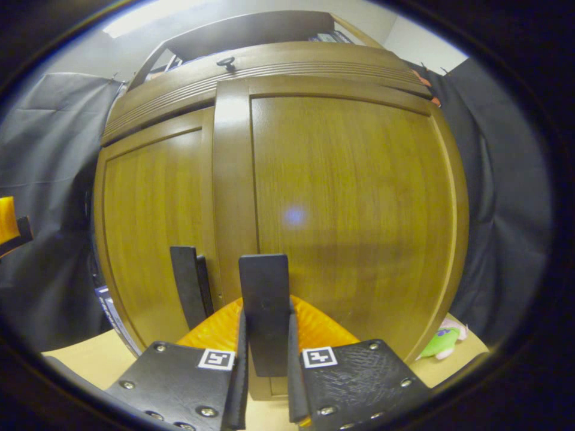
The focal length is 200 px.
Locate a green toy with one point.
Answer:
(439, 343)

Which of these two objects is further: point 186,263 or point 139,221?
point 139,221

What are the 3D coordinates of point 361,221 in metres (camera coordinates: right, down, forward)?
(0.067, 0.006, 0.165)

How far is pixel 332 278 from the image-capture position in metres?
0.17

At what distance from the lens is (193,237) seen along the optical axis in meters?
0.19

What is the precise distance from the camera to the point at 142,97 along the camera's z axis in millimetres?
189

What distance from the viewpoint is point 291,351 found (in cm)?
6.7

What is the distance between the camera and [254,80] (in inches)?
6.30

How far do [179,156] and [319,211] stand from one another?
168 mm

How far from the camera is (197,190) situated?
0.18m

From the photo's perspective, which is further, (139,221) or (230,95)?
(139,221)

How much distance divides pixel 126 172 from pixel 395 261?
0.35 metres

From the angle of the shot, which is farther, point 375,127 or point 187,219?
point 187,219

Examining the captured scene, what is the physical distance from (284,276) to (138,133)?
11.24 inches

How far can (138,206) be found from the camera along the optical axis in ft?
0.63

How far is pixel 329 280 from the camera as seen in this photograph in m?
0.17

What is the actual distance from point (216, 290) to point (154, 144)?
218 mm

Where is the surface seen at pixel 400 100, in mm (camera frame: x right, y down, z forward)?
(136, -149, 156)
